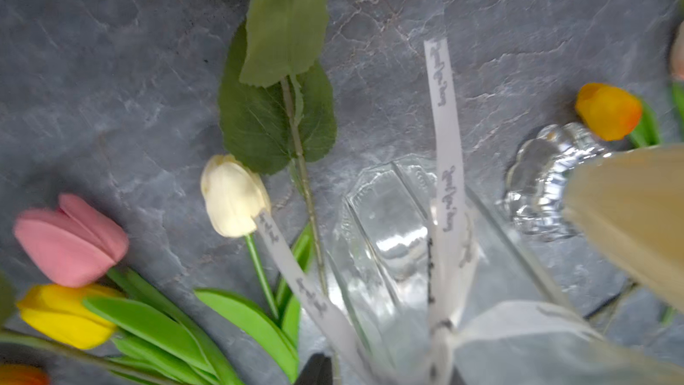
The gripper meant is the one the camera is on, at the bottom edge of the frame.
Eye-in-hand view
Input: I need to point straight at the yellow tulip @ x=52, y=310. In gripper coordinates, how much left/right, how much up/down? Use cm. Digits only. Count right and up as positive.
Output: (-17, -3)
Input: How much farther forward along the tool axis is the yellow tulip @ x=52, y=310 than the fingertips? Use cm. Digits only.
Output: 5
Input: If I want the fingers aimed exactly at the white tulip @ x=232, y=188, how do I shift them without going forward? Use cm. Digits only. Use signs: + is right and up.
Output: (-8, +2)
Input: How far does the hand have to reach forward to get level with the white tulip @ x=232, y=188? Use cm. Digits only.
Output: 8
